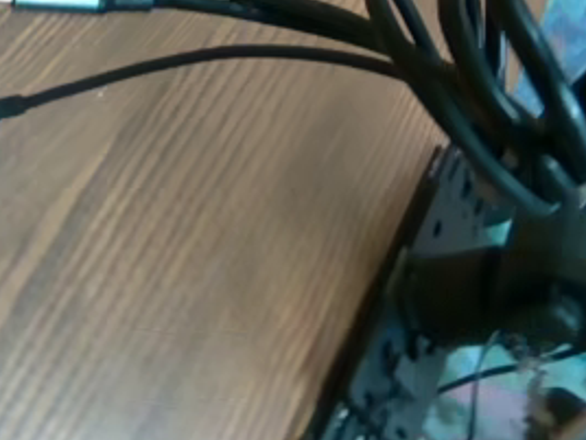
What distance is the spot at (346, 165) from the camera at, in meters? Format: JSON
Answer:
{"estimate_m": 0.519}
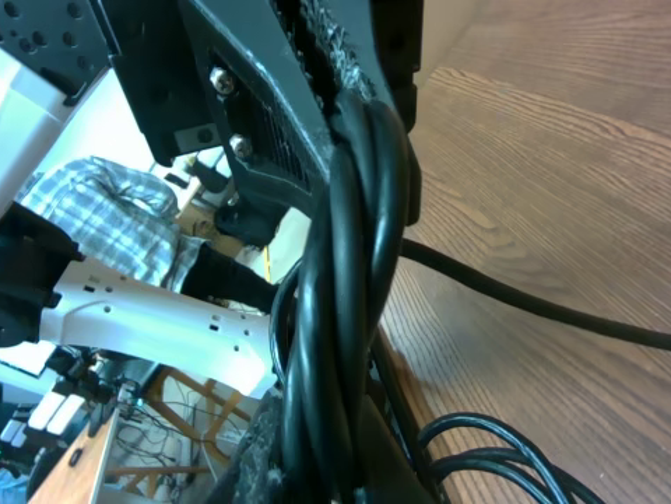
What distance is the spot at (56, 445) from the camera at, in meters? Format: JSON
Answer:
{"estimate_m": 1.755}
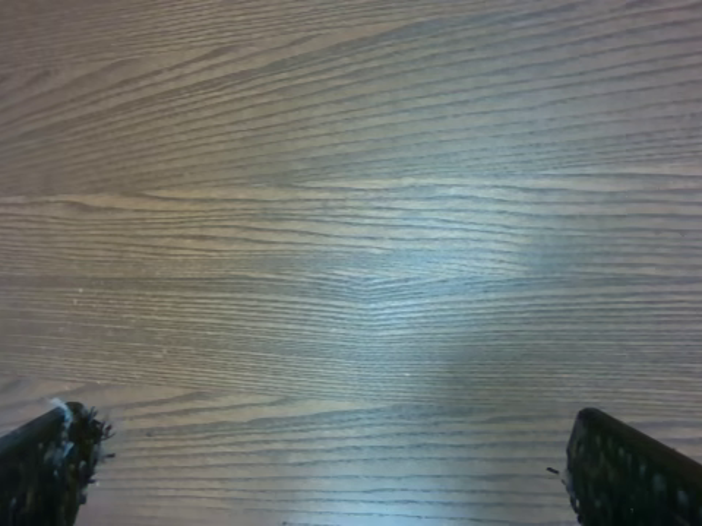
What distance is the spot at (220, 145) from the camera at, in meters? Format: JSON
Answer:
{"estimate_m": 0.386}
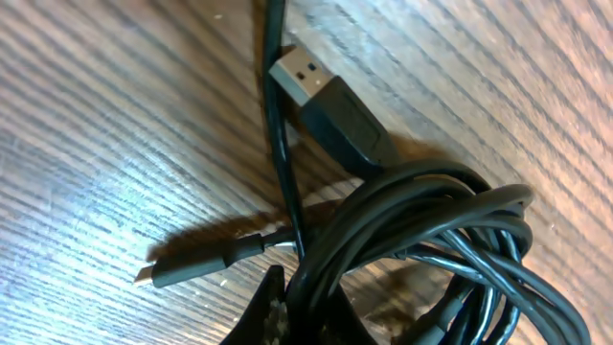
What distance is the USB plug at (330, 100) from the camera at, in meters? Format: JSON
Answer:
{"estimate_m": 0.083}
